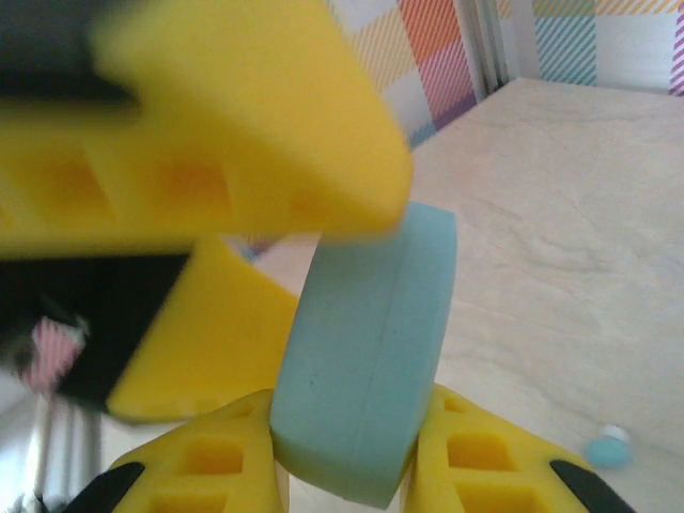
closer: the spot at (246, 326) or the charging case at pixel (369, 353):
the charging case at pixel (369, 353)
closer: the spot at (574, 348) or the spot at (88, 389):
the spot at (88, 389)
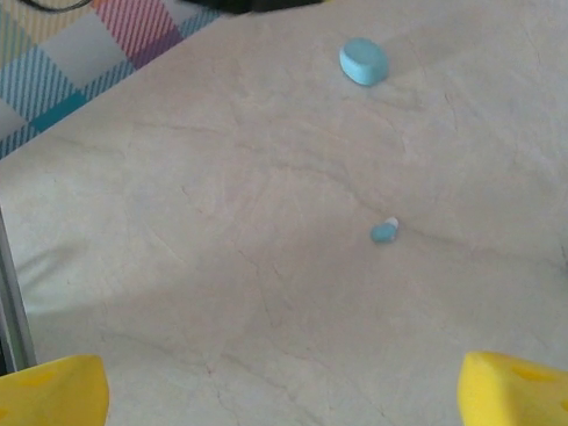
closer: the earbud at pixel (383, 230) or the spot at (224, 124):
the earbud at pixel (383, 230)
closer: the spot at (364, 193) or the spot at (142, 24):
the spot at (364, 193)
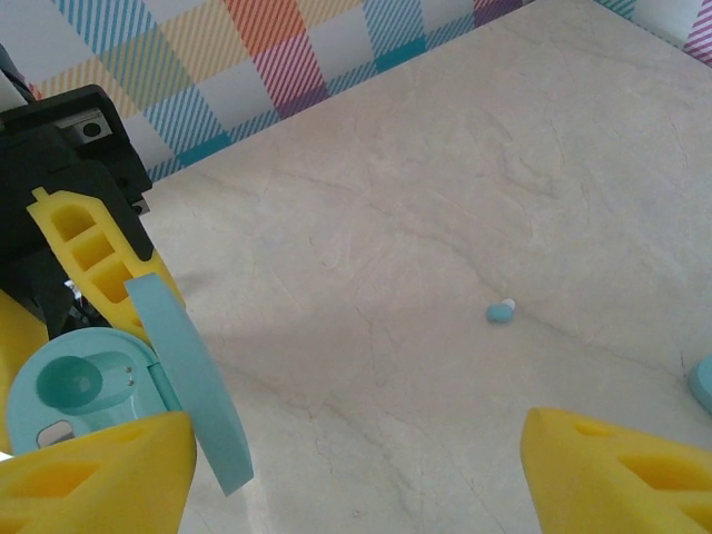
closer: the spot at (466, 160) or the earbud at pixel (500, 313):
the earbud at pixel (500, 313)
closer: the spot at (365, 435) or the worktop at pixel (445, 201):
the spot at (365, 435)
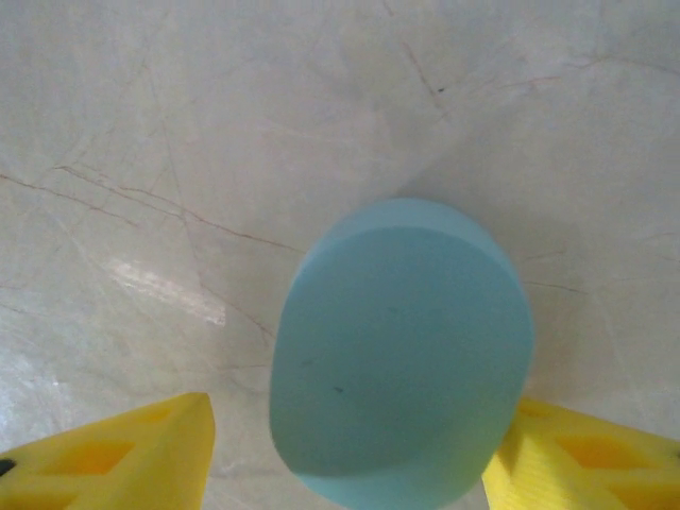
closer: the spot at (75, 208) or the spot at (396, 36):
the spot at (396, 36)
